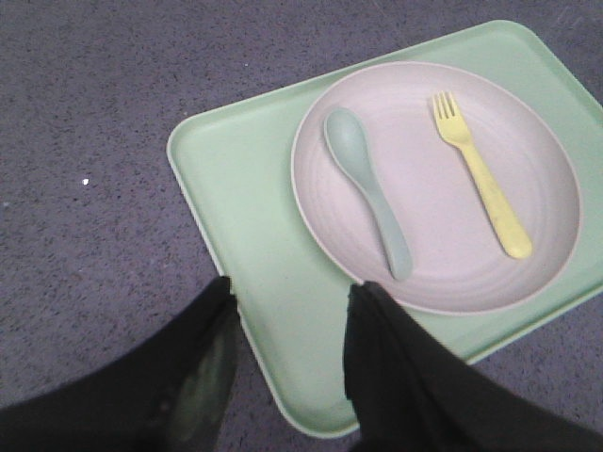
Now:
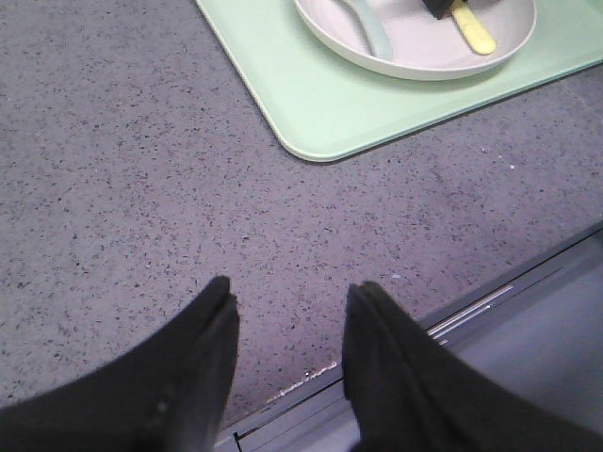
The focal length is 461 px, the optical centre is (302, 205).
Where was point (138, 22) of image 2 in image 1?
[112, 211]
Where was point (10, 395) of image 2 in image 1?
out of view
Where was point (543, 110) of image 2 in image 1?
[583, 342]
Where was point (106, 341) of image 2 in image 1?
out of view
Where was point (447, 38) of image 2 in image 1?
[474, 231]
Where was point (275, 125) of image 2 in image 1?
[271, 388]
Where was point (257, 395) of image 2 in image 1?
out of view
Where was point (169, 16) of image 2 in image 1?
[149, 200]
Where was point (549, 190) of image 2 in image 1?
out of view
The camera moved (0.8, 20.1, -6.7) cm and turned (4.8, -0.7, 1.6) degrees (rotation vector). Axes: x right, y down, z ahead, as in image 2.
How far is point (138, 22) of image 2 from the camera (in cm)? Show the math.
Match in image 1: (112, 211)
Lens distortion: small
Without the rotation = (112, 211) rotated by (-4.8, 0.7, -1.6) degrees = (118, 255)
Disparity in y = 255 - 22 = 233 px
Pixels from centre = 255 - 205 = 50 px
Depth = (focal length * move down - pixels from centre * move ahead) / disparity = (461 * 20.1 - 50 * (-6.7)) / 233 = (9266.1 - (-335)) / 233 = 9601.1 / 233 = 41.2 cm
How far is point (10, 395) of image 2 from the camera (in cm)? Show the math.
Match in image 1: out of view, so can't triangulate
Depth by eye ≈ 24.8 cm
